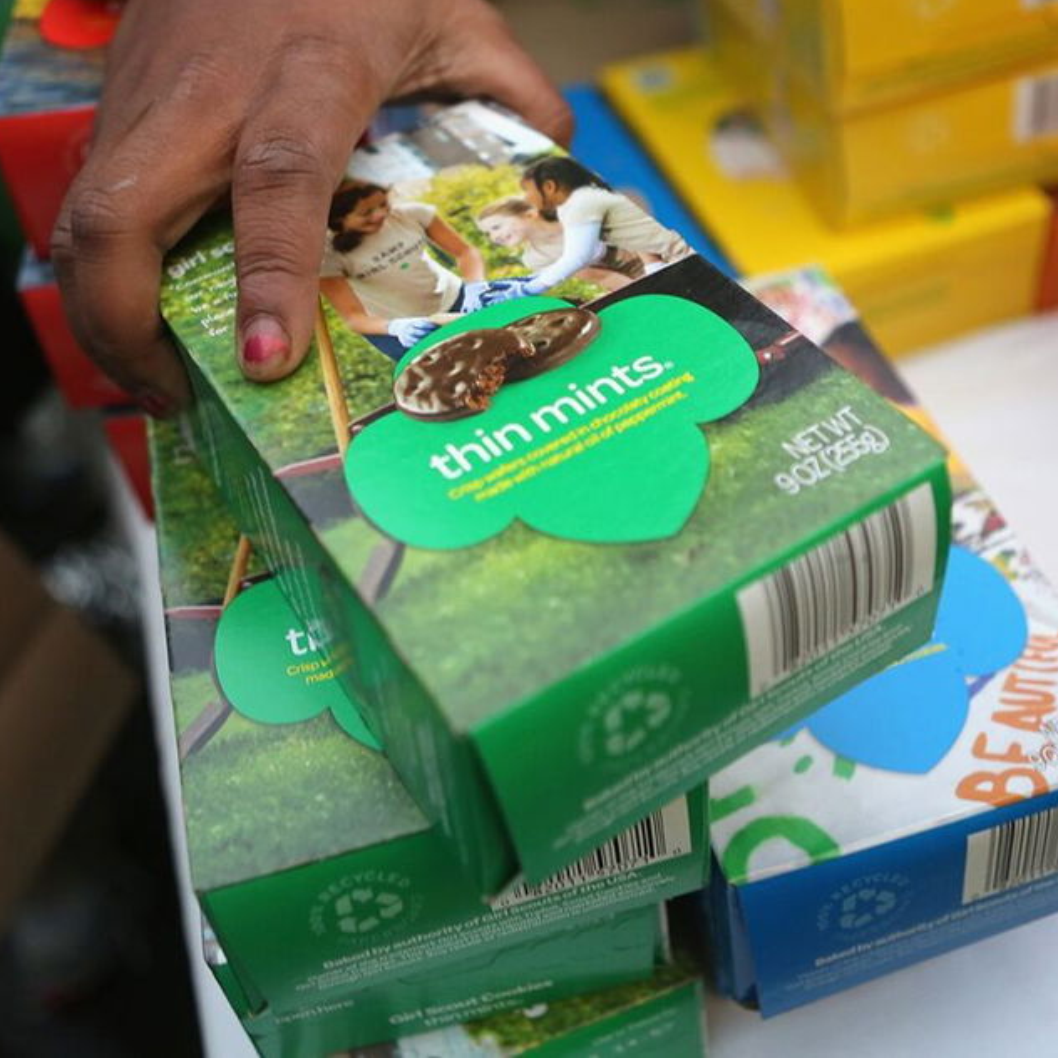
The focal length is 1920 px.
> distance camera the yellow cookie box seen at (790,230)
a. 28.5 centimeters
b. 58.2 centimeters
b
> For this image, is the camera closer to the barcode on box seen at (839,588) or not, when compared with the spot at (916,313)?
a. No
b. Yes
b
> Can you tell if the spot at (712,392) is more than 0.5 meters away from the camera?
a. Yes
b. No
b
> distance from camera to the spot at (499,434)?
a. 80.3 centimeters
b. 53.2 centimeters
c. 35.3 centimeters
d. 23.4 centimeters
c
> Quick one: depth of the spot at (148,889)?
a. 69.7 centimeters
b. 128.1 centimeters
a
